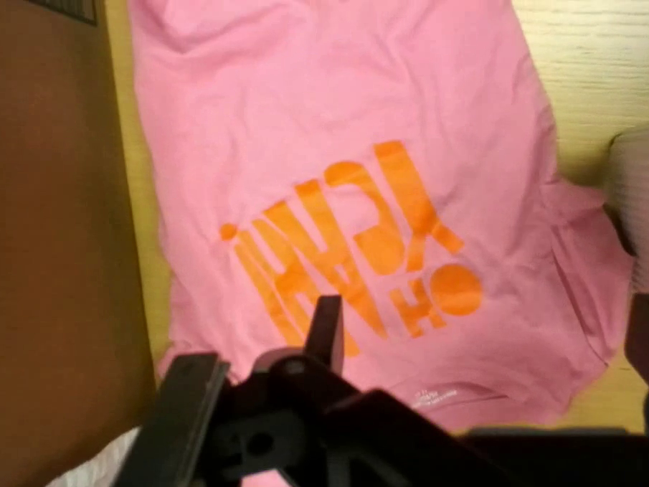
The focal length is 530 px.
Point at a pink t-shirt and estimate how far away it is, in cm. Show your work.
Pixel: (349, 124)
Opposite edges: (162, 214), (603, 214)
Span in the image = 603 − 162 = 441 px
Real span ≈ 29.6 cm
Distance from the camera = focal length × real span / span in the image = 530 × 29.6 / 441 = 35.6 cm
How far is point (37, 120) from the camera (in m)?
0.29
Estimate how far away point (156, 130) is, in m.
0.35
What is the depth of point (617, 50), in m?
0.33
